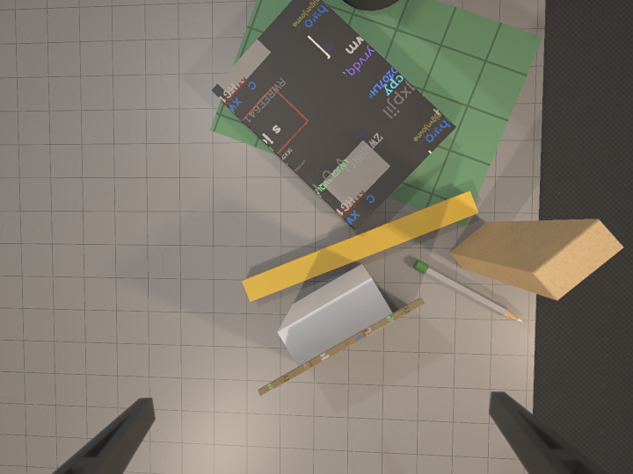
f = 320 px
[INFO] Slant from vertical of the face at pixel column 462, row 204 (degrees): 90°
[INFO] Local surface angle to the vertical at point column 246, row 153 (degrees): 90°
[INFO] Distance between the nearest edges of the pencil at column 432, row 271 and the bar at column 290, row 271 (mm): 23 millimetres
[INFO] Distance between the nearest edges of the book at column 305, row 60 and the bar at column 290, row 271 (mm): 6 millimetres
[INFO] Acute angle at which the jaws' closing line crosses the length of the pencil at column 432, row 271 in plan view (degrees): 30°
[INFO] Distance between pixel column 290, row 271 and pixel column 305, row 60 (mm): 206 millimetres
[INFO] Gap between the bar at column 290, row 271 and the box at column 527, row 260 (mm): 16 millimetres
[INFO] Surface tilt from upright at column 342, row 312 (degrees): 90°
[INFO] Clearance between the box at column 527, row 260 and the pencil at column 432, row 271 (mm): 13 millimetres
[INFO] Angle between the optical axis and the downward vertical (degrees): 4°
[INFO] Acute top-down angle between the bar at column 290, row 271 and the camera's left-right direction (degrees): 22°
